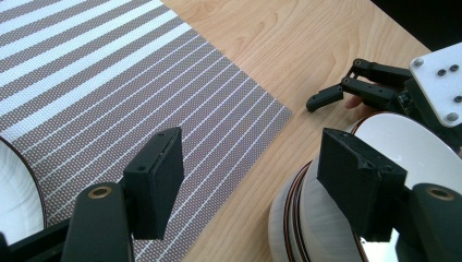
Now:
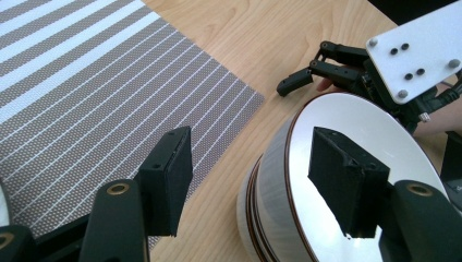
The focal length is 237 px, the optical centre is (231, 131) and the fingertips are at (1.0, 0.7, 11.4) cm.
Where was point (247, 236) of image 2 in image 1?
[284, 257]
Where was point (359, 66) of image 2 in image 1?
[393, 85]
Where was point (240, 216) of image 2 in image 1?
[274, 236]
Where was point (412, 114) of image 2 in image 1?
[454, 137]
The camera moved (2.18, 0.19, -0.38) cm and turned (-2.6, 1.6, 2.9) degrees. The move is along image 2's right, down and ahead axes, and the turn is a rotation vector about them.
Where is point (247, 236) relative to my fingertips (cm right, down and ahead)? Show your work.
Same point in image 1: (284, 257)
Lens distortion: small
With the camera's turn undone = (284, 257) rotated by (2.6, -1.6, -2.9) degrees = (282, 240)
Parallax in x = 282 - 247 = 35 px
Pixels from centre = 282 - 231 = 51 px
Depth = (focal length * move right - pixels from centre * move ahead) / parallax = (237 * 2.18 - 51 * (-0.38)) / 35 = (516.66 - (-19.38)) / 35 = 536.04 / 35 = 15.3 cm
Right of the camera = (x - centre x) * depth / focal length = (247 - 231) * 15.3 / 237 = 1.0 cm
Down from the camera = (y - centre y) * depth / focal length = (236 - 131) * 15.3 / 237 = 6.8 cm
From the fingertips = (right, down, depth) - fingertips = (1.0, 6.8, 15.3) - (1.0, 0.7, 11.4) = (0.0, 6.1, 3.9) cm
If I closed now, would that point be between the fingertips? no
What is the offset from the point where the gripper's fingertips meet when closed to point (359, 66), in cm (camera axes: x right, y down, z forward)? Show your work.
Same point in image 1: (393, 85)
Lens distortion: small
With the camera's turn undone = (393, 85) rotated by (2.6, -1.6, -2.9) degrees = (382, 67)
Parallax in x = 382 - 359 = 23 px
Pixels from centre = 382 - 231 = 151 px
Depth = (focal length * move right - pixels from centre * move ahead) / parallax = (237 * 2.18 - 151 * (-0.38)) / 23 = (516.66 - (-57.38)) / 23 = 574.04 / 23 = 25.0 cm
Right of the camera = (x - centre x) * depth / focal length = (359 - 231) * 25.0 / 237 = 13.5 cm
Down from the camera = (y - centre y) * depth / focal length = (66 - 131) * 25.0 / 237 = -6.9 cm
From the fingertips = (right, down, depth) - fingertips = (13.5, -6.9, 25.0) - (1.0, 0.7, 11.4) = (12.5, -7.6, 13.6) cm
If I closed now, would that point be between the fingertips? no
